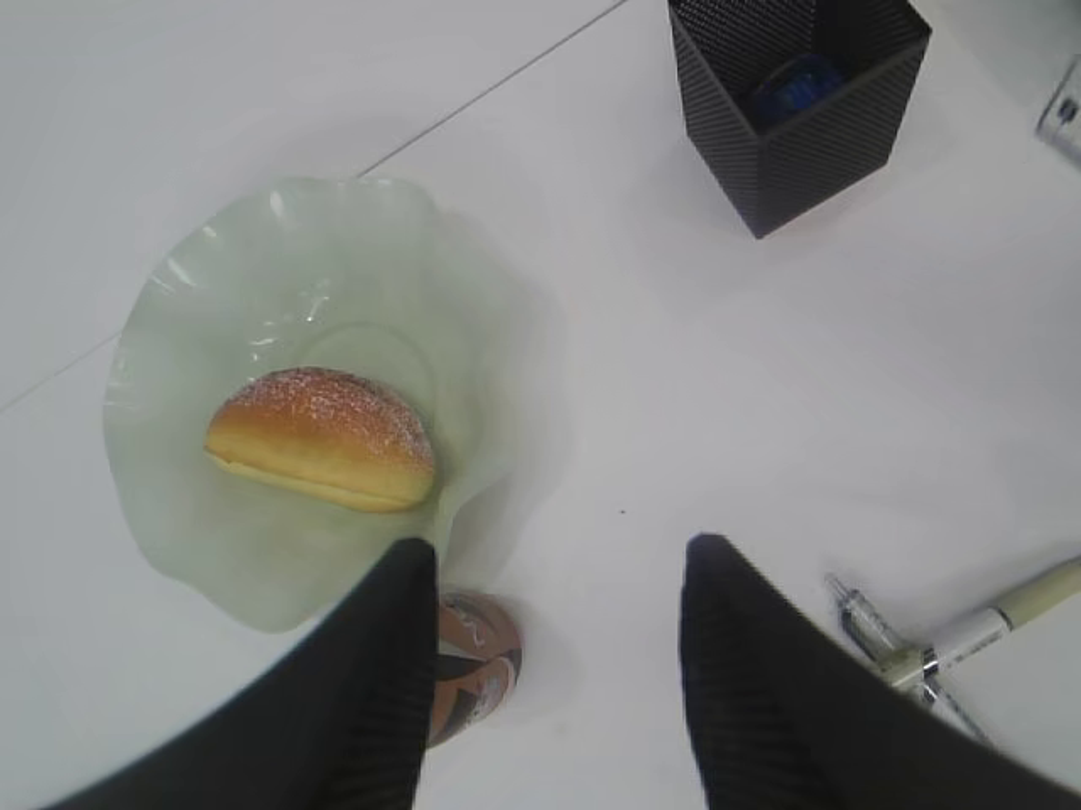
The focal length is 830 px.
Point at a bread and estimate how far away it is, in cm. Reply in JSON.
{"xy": [323, 439], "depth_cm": 37.7}
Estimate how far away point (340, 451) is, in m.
0.38
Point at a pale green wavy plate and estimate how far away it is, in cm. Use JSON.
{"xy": [289, 253], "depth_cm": 43.8}
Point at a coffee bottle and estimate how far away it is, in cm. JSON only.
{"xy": [482, 648], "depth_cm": 34.1}
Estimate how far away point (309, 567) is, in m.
0.41
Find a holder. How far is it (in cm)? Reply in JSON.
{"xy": [794, 118], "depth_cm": 30.7}
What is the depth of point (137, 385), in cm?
42.3
